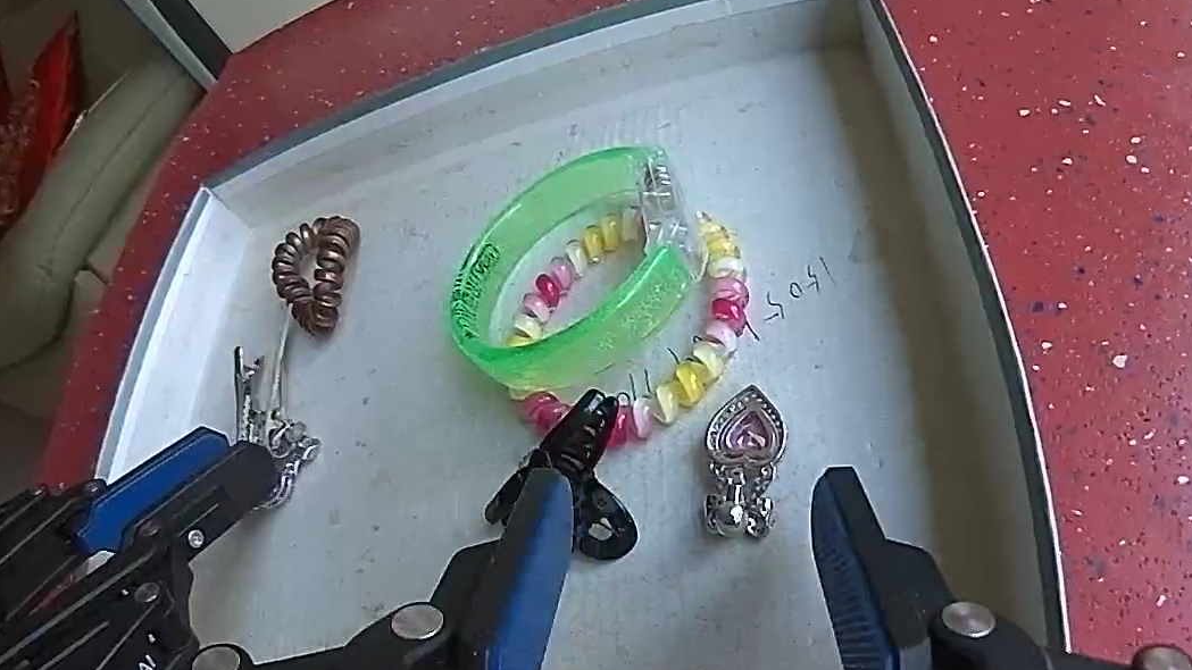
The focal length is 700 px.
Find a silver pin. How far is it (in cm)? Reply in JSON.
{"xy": [748, 437], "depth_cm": 15.3}
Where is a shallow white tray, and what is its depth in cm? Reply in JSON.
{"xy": [691, 652], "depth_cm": 13.8}
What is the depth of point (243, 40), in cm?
86.2
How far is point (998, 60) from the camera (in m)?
0.201
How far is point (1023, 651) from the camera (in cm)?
6.8
